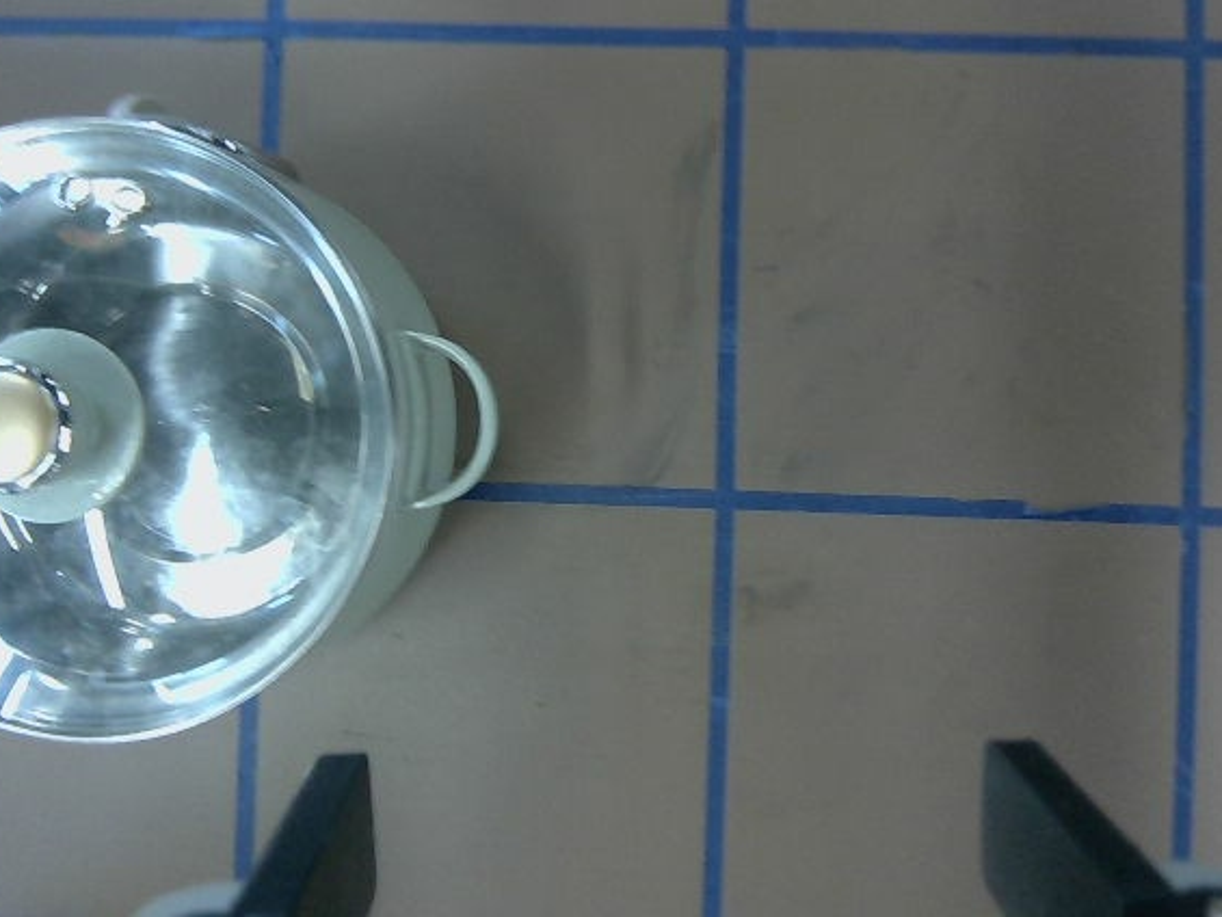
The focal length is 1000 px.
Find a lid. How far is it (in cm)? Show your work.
Pixel: (145, 407)
Edges: (145, 122), (145, 734)
Span in the image = 734 − 122 = 612 px
Actual span ≈ 23.9 cm
Distance from the camera = focal length × actual span ÷ span in the image = 1000 × 23.9 ÷ 612 = 39.1 cm
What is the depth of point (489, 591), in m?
0.519
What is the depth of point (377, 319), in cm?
40.0
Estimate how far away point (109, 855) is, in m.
0.524
